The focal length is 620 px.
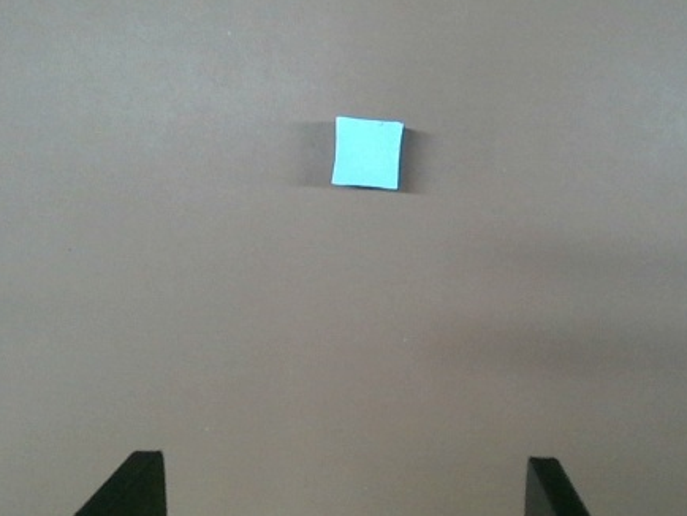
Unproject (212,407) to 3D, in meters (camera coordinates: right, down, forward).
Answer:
(-0.137, 0.159, 0.659)

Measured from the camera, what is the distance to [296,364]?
2.118ft

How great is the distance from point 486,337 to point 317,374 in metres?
0.180

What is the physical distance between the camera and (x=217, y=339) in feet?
2.123

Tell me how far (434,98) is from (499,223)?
139 millimetres

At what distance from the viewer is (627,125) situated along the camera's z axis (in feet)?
1.918

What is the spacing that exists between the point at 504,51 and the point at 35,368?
0.580 meters

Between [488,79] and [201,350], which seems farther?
[201,350]

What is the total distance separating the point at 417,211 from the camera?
61.3 centimetres

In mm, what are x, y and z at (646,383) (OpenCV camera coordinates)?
(319, 133, 622)

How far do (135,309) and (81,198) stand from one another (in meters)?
0.124

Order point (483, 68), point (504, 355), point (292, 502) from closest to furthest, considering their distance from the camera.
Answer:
point (483, 68), point (504, 355), point (292, 502)

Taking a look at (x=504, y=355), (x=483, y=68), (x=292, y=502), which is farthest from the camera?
(x=292, y=502)

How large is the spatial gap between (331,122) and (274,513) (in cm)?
42.3

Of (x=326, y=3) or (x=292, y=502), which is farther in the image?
(x=292, y=502)

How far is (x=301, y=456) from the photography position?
2.169 ft

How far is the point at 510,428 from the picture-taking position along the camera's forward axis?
64.0cm

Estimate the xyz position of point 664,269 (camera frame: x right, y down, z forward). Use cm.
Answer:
(32.7, 1.2, 60.3)

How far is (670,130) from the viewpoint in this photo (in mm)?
582

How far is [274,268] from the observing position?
63.2 cm

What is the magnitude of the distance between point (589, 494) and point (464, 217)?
13.09 inches

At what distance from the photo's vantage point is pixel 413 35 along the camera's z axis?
1.925 feet

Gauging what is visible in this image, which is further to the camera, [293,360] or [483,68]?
[293,360]
